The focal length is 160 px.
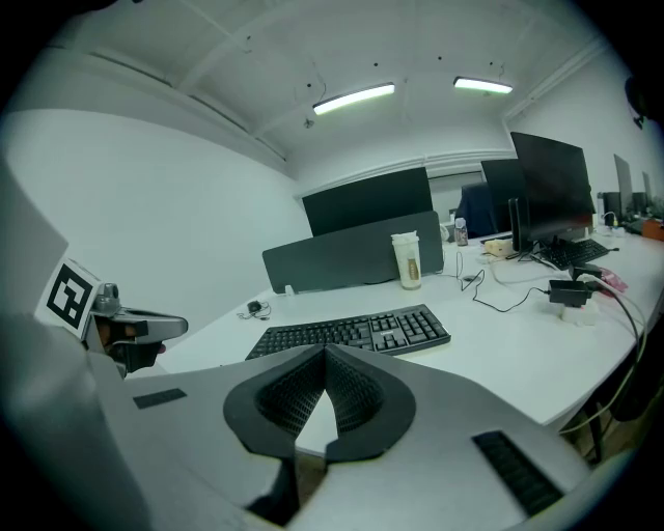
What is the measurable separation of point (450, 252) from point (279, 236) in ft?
7.447

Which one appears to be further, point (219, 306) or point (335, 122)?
point (335, 122)

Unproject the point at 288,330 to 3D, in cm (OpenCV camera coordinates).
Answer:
(-11.0, 17.9, 40.8)

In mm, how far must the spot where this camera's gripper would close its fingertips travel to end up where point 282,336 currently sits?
329

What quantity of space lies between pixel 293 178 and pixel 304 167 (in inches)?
15.23

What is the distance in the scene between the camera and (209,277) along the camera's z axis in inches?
48.02

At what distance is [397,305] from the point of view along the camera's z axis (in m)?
0.444

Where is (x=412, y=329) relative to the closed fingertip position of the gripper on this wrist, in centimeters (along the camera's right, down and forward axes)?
(18.2, 8.1, 18.8)

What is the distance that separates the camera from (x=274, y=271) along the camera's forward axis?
0.777m

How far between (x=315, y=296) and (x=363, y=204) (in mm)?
483

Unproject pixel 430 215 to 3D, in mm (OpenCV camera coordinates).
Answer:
(384, -191, 523)

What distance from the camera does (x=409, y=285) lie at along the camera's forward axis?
509 millimetres

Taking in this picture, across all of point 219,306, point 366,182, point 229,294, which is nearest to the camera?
point 366,182

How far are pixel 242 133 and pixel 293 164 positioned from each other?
149.9cm

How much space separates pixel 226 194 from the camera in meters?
1.558

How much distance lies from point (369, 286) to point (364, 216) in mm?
336

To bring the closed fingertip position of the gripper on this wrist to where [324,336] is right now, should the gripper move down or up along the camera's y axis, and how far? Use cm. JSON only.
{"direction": "down", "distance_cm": 11.2}

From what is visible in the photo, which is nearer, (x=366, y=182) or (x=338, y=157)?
(x=366, y=182)

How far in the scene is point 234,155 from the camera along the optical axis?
5.734 ft

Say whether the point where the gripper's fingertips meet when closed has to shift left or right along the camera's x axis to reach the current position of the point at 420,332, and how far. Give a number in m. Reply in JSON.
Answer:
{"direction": "right", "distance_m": 0.190}

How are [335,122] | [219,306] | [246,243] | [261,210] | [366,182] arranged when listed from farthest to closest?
[335,122]
[261,210]
[246,243]
[219,306]
[366,182]

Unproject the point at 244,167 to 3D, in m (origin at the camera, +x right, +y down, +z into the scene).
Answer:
(-1.226, -1.424, 1.907)

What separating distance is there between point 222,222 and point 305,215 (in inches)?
93.22

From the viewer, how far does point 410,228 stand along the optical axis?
55.8 cm

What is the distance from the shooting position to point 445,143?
7.643ft

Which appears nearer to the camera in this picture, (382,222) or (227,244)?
(382,222)

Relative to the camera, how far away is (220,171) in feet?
4.877
